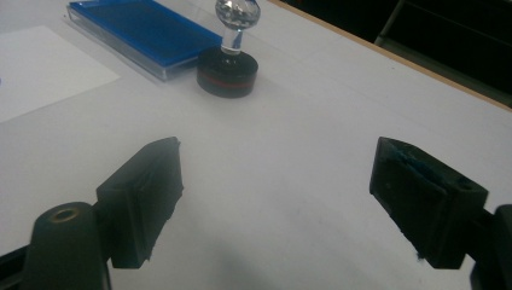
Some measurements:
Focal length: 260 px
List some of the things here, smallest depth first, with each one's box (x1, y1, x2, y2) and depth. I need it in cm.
1. white paper sheet: [0, 27, 118, 122]; 19.9 cm
2. blue ink pad: [68, 0, 221, 81]; 24.1 cm

